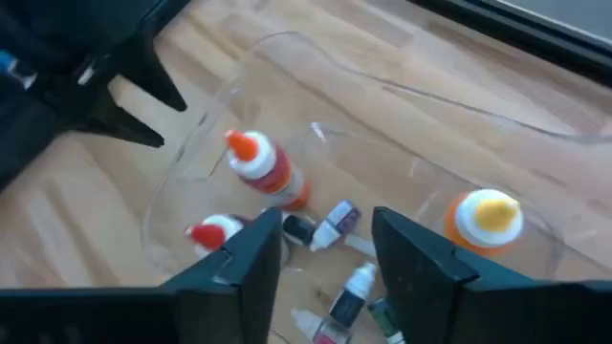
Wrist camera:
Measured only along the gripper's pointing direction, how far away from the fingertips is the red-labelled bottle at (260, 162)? 3.4 in or so.
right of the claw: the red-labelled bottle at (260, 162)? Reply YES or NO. NO
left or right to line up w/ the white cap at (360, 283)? That's right.
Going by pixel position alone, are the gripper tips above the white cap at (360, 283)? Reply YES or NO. YES.
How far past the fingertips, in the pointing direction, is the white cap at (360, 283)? The white cap at (360, 283): 3.6 in.
